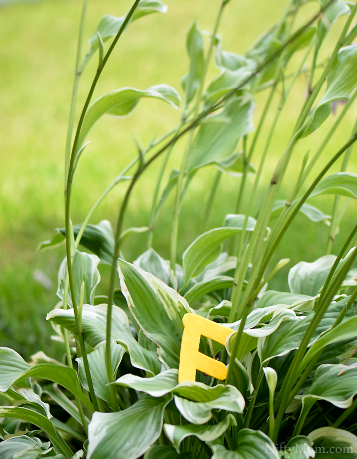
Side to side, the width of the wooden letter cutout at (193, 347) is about 4.5 cm.
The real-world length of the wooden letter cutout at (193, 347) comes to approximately 6.8 cm.
